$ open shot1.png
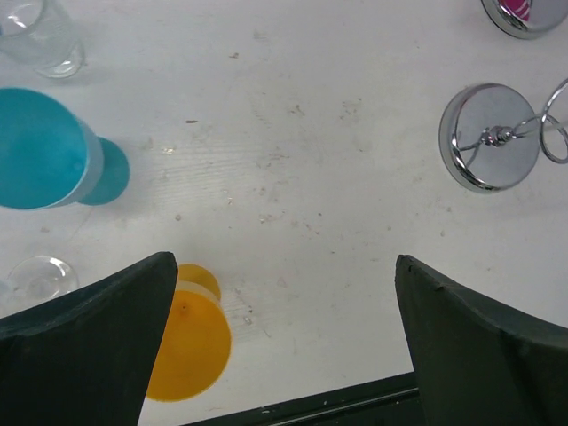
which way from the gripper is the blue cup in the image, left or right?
left
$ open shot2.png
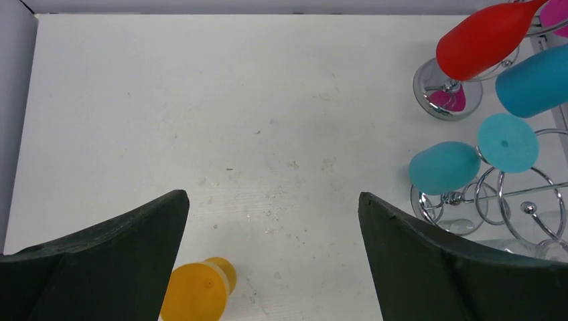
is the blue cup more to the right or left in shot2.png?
right
